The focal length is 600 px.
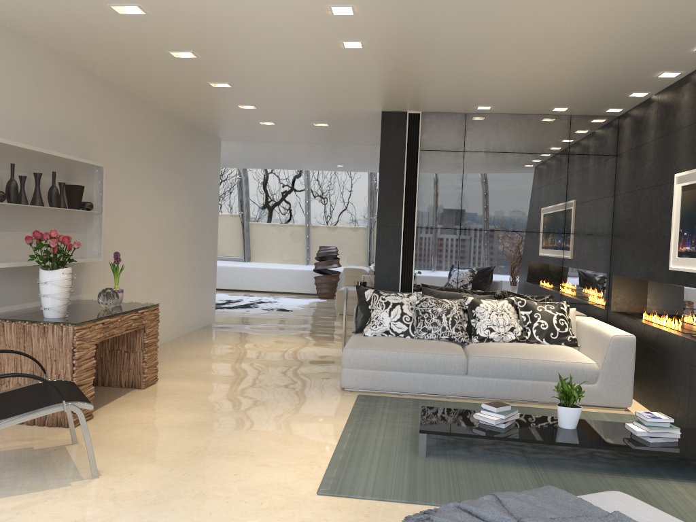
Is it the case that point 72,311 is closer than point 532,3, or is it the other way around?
point 532,3

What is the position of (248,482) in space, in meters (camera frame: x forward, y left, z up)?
(3.47, 0.57, -1.28)

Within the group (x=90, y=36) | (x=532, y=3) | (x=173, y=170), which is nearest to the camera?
(x=532, y=3)

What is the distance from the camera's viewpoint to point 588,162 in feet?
21.8

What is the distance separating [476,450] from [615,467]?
2.93 ft

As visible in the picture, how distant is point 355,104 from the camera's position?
6.60 metres

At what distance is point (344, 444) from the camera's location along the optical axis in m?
4.16

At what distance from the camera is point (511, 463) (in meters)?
3.93

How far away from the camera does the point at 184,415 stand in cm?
469

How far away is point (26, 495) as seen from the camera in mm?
3194

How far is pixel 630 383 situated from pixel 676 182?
179cm

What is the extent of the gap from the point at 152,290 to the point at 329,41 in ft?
13.4

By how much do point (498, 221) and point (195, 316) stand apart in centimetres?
458

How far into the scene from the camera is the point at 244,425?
450 cm

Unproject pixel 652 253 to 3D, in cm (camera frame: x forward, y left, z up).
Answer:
(551, -279, 7)

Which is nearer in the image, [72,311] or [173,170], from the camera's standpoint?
[72,311]

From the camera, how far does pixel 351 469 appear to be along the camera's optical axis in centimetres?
371

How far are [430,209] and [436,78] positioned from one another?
1.79 m

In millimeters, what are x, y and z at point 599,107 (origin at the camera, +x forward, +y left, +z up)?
(6270, -2612, 1594)

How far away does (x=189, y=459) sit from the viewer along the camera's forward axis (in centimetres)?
380

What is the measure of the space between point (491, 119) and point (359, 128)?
1.92m

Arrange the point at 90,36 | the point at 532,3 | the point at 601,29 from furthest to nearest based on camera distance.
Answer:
the point at 90,36 → the point at 601,29 → the point at 532,3

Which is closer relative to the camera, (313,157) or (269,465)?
(269,465)
